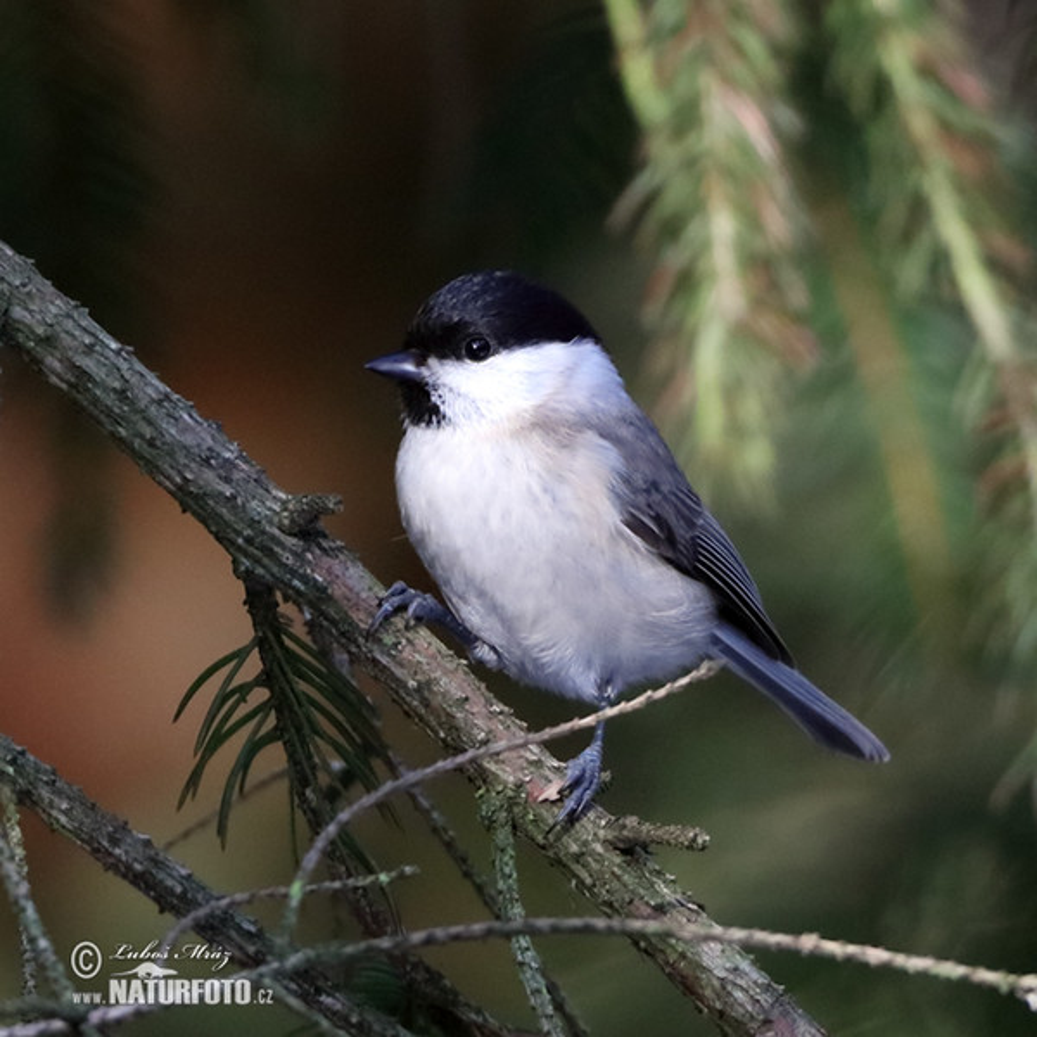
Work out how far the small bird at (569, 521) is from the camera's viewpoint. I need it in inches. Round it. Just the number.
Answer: 14
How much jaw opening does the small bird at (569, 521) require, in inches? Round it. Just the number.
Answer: 2
